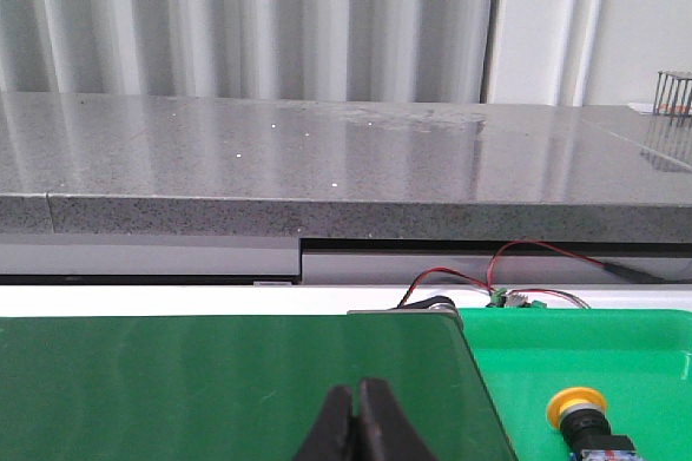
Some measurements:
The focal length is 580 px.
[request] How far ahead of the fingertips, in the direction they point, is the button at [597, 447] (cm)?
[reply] 18.1 cm.
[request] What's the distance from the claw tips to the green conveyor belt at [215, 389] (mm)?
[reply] 220 mm.
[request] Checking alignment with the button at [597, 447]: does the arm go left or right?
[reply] Right.
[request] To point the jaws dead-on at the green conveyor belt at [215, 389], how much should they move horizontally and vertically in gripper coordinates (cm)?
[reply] 8.0 cm left, then 10.3 cm down.
